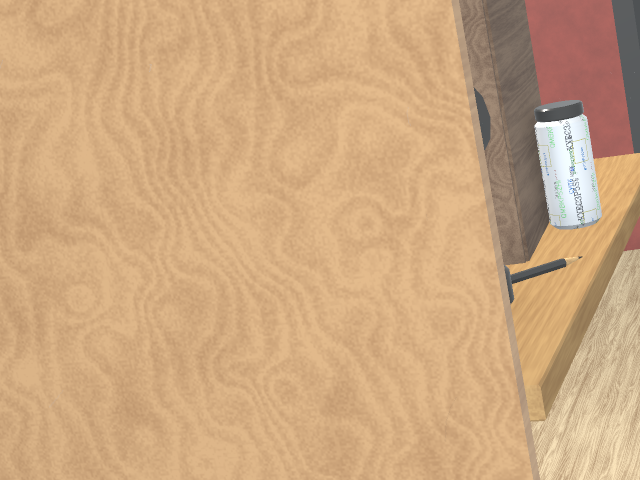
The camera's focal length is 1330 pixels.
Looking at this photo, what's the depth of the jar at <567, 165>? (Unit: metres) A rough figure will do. Estimated at 1.5m.
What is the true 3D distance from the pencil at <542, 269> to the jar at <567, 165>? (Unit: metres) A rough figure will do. Close to 0.2m.
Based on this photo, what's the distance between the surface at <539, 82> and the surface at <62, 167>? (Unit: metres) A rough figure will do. Somewhere around 3.5m.
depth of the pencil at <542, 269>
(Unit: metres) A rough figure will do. I'd say 1.4m.
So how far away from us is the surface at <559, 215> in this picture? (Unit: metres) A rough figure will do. It's about 1.5m away.
